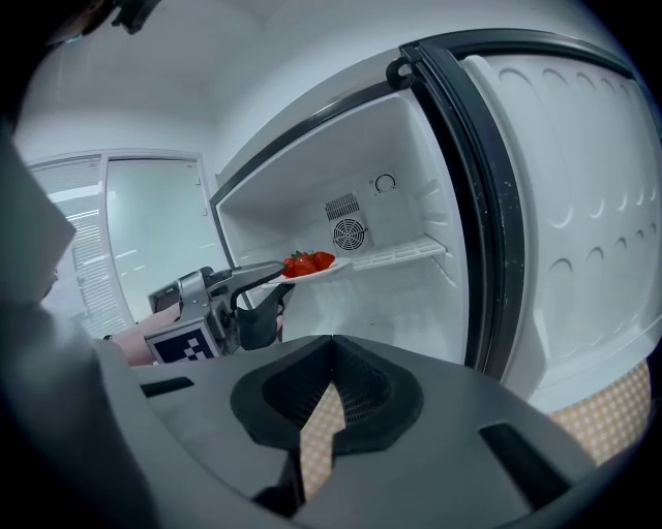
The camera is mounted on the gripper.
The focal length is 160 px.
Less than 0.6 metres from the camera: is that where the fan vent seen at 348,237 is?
yes
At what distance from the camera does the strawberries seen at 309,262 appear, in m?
The strawberries seen at 309,262 sits about 0.229 metres away.
